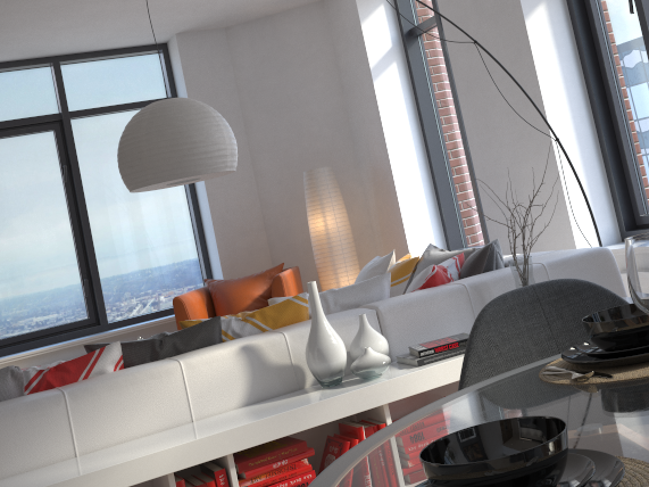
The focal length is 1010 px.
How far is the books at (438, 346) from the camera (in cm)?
397.3
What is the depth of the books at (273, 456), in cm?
360.8
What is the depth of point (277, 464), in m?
3.594
